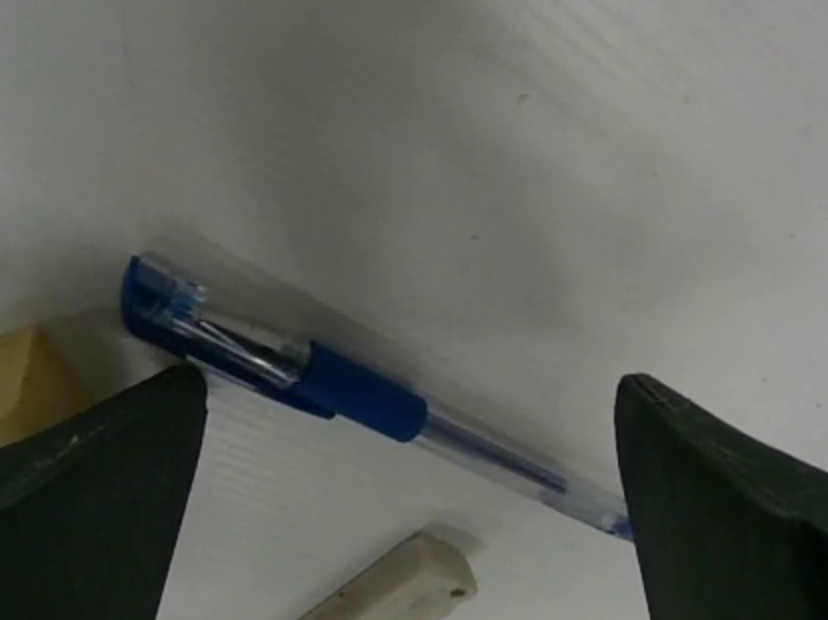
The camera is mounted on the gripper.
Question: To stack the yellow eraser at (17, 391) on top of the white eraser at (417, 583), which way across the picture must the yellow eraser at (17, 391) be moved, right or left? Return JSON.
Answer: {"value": "right"}

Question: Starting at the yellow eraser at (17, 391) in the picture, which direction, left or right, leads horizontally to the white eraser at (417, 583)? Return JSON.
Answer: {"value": "right"}

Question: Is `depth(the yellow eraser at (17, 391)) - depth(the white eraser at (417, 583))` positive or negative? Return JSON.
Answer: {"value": "negative"}

